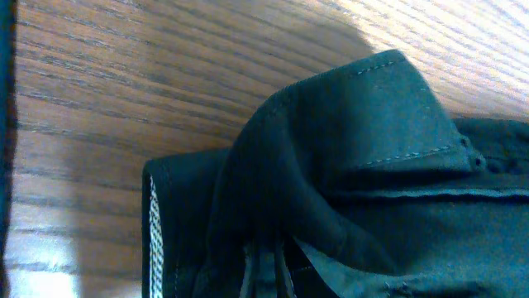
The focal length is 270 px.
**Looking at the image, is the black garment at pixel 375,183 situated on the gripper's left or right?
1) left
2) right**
2) right

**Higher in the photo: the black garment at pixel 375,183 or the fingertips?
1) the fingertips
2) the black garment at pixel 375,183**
2) the black garment at pixel 375,183

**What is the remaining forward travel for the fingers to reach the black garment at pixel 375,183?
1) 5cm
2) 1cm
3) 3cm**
3) 3cm

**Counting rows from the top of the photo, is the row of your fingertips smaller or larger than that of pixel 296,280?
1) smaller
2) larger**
1) smaller

